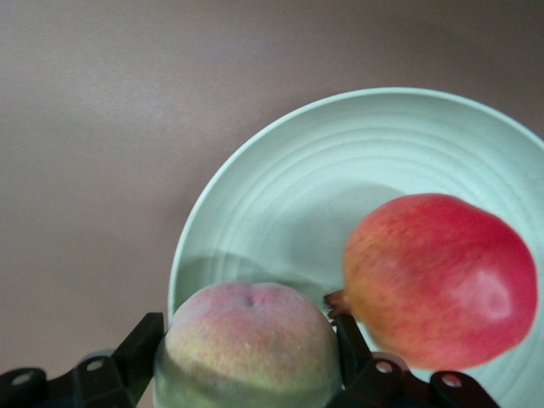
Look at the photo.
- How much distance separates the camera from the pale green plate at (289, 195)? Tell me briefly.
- About 18.6 cm.
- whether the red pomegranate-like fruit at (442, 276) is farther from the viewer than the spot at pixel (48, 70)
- Nope.
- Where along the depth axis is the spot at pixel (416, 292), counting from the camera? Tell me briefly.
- Roughly 12.9 cm from the viewpoint.
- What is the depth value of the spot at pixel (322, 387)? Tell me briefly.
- Roughly 12.0 cm from the viewpoint.
